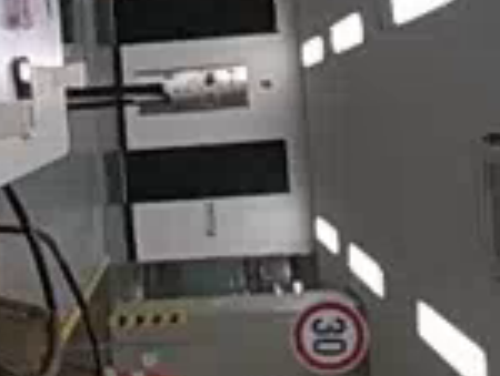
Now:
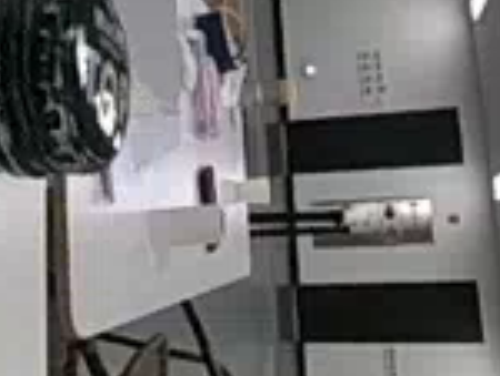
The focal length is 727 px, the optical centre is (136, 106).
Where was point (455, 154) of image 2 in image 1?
[269, 24]
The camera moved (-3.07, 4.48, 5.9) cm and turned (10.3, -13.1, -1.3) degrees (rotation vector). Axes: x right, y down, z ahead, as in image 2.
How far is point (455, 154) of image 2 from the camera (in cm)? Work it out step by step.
Same point in image 1: (269, 24)
Lens distortion: small
Corrected for the turn = (269, 24) rotated by (-10.3, 13.1, 1.3) degrees = (452, 160)
Parallax in y = 160 - 154 = 6 px, too small to triangulate
Depth: about 676.1 cm
